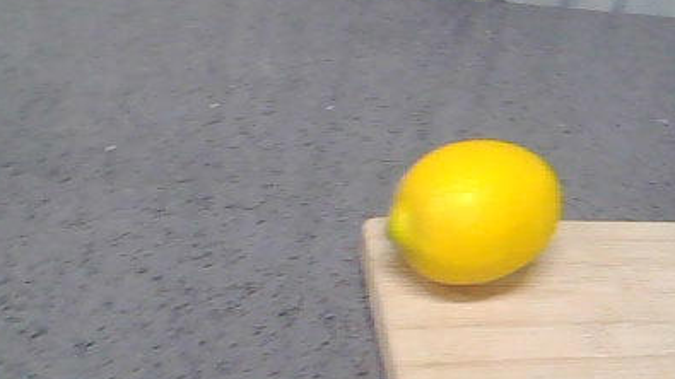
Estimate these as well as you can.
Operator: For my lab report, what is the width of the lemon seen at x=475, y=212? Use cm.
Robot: Roughly 7.7 cm.
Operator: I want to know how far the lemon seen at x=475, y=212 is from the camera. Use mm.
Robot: I'd say 362 mm.
